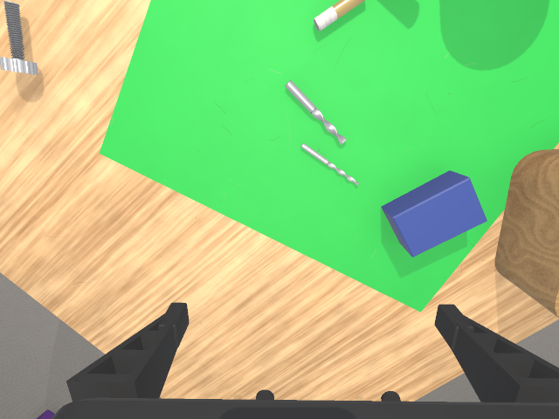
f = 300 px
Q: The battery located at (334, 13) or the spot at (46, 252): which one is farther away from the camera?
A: spot at (46, 252)
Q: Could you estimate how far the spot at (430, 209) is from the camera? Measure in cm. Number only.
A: 26.3
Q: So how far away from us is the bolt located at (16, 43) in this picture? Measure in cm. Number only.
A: 24.6
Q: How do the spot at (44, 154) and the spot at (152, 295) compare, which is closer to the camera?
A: spot at (44, 154)
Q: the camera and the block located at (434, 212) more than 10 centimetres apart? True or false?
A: True
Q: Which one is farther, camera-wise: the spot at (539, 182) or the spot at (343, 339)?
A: spot at (343, 339)
